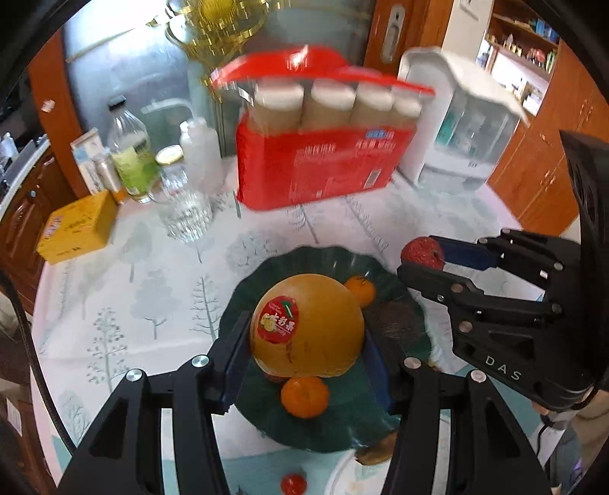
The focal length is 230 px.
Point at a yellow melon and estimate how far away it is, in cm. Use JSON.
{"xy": [307, 331], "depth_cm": 8.5}
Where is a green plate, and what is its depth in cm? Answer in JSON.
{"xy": [304, 430], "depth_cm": 18.6}
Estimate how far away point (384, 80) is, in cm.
22.9
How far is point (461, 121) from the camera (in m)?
0.310
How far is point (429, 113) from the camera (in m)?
0.305
